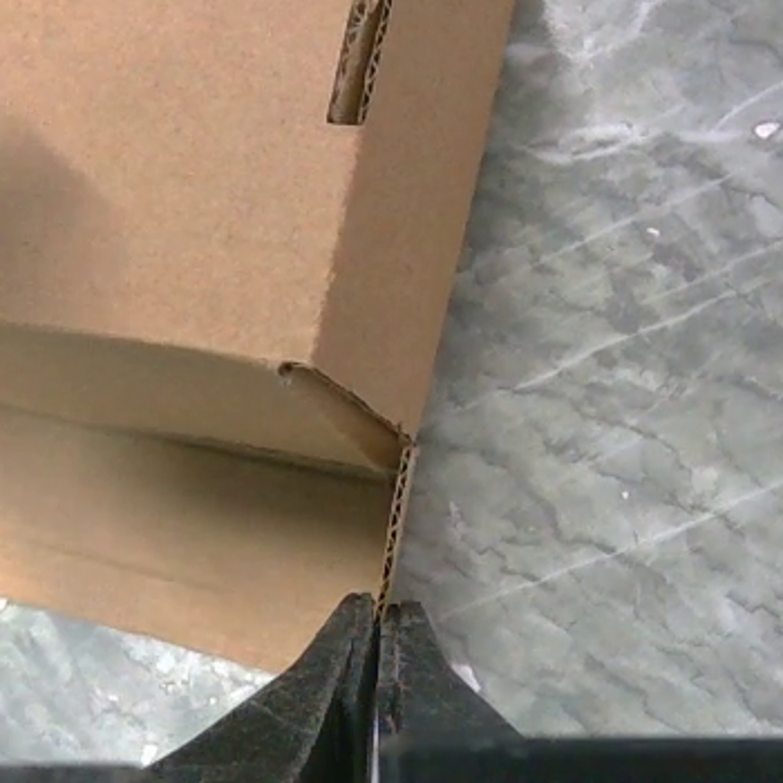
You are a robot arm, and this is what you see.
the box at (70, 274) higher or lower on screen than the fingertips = higher
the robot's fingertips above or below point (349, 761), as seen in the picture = above
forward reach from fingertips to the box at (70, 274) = 2cm
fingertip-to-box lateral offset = 4cm to the left
